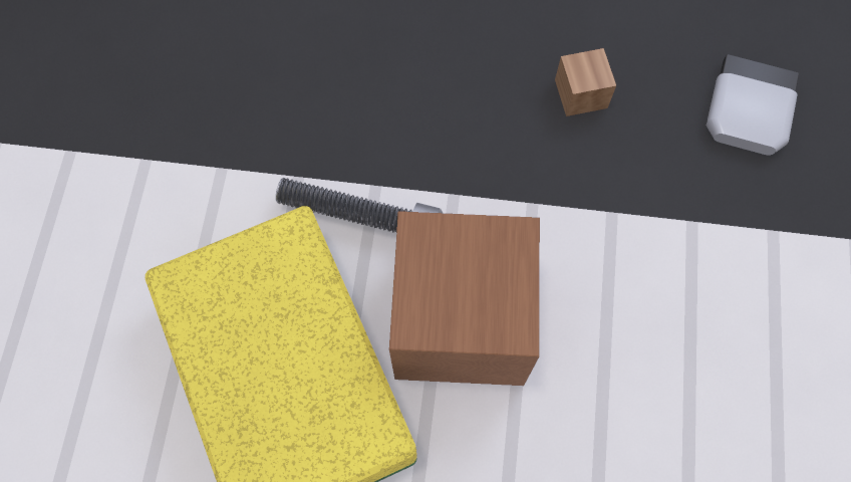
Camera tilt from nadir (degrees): 21 deg
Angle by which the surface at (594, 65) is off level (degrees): 0 deg
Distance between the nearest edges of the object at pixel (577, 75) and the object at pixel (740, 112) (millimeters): 44 mm
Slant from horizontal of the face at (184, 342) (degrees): 0 deg
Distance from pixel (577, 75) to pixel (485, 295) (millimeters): 125 mm
